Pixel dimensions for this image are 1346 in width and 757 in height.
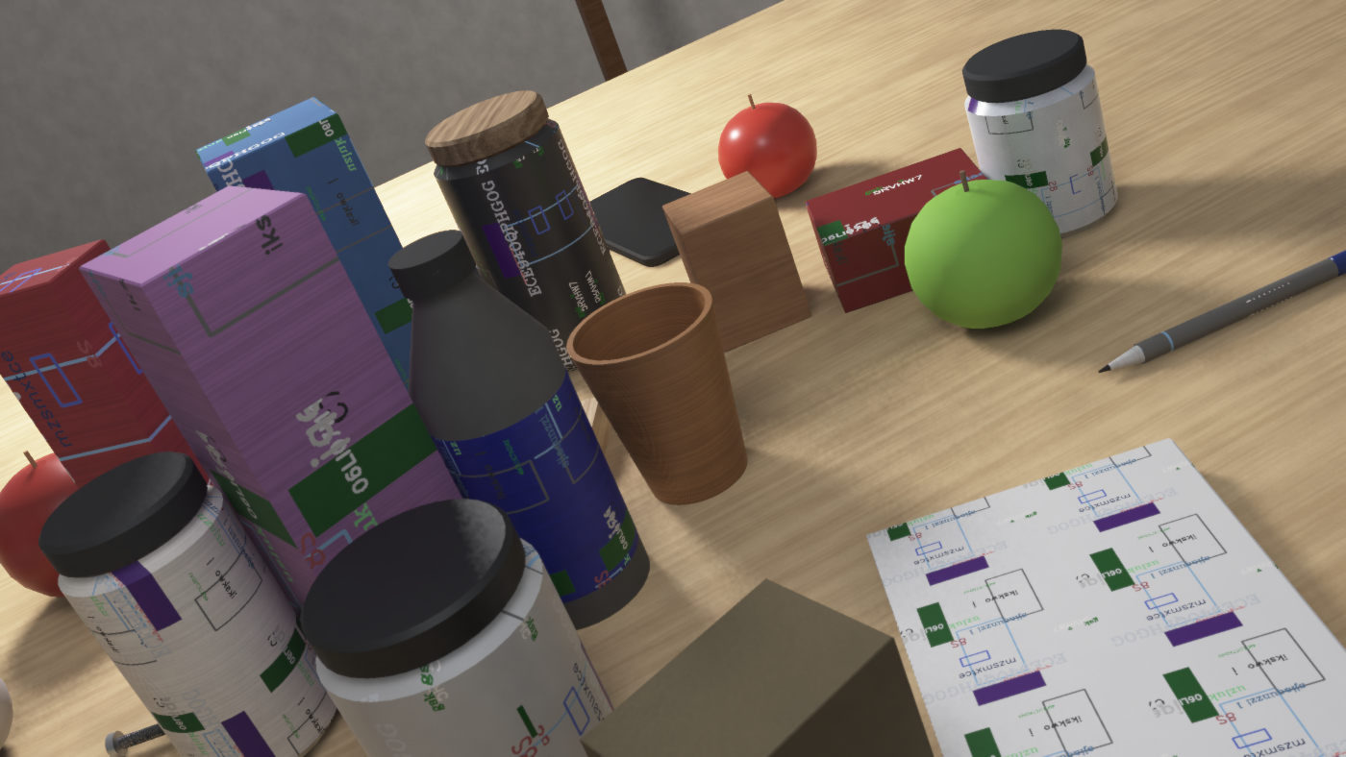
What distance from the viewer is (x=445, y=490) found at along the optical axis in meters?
0.496

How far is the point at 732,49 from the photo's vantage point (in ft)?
4.024

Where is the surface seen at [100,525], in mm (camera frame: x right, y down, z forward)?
(-207, 53, 458)

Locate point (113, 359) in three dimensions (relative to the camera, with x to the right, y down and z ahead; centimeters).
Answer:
(-23.6, -0.8, 53.3)

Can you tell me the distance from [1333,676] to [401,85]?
3.144 metres

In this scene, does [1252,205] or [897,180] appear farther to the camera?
[897,180]

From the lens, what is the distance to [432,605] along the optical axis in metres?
0.397

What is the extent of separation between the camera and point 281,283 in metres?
0.439

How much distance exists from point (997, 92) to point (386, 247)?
0.319 metres

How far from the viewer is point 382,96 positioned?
328.6 cm

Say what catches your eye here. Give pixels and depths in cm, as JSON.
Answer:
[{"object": "cup", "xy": [665, 388], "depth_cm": 53.8}]

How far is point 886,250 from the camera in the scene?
66.6 centimetres

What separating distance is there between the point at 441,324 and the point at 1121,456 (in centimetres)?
26.1

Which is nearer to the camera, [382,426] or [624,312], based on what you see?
[382,426]

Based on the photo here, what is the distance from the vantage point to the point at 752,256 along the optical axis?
670 millimetres

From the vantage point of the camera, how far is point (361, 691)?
0.402 m

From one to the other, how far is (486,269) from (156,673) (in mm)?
305
